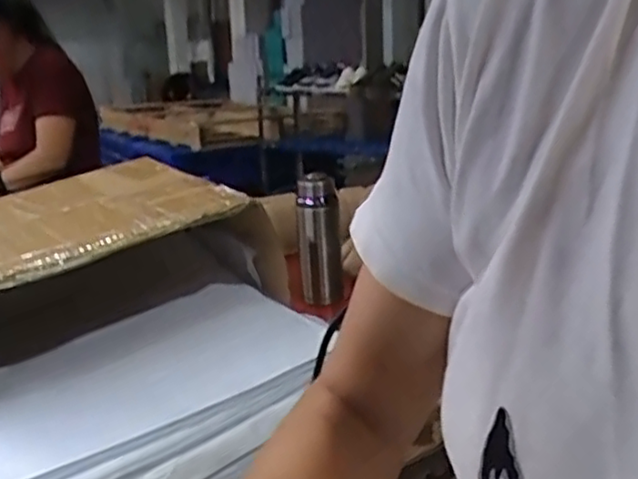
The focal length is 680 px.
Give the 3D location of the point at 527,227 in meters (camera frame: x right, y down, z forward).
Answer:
(0.071, -0.004, 0.230)

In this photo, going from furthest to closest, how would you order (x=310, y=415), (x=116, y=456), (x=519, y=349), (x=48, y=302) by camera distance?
(x=48, y=302) > (x=116, y=456) > (x=310, y=415) > (x=519, y=349)

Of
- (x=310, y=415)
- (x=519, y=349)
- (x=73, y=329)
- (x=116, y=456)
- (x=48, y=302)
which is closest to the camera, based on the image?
(x=519, y=349)

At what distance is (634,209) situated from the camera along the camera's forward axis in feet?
0.66

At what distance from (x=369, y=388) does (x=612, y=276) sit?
158 mm

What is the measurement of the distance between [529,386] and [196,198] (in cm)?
63.5

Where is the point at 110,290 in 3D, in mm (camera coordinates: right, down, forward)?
(-242, 60, 784)

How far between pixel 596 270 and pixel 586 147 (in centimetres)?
4.0

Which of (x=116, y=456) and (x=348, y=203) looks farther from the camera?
(x=348, y=203)

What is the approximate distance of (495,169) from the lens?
0.791ft

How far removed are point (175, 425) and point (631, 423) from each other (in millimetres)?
535

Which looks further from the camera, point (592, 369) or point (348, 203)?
point (348, 203)

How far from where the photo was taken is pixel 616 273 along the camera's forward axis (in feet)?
0.69

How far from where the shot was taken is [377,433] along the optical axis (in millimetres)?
336

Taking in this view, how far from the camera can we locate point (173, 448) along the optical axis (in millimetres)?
661

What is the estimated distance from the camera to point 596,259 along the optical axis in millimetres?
215

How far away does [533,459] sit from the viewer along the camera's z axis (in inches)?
9.61

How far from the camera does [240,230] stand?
0.85 m

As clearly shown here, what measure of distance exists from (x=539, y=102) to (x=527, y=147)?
0.052ft

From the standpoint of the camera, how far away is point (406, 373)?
333 mm

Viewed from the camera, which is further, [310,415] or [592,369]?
[310,415]

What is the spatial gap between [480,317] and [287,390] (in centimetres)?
52.1

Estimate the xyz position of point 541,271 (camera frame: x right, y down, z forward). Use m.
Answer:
(0.076, 0.011, 0.231)
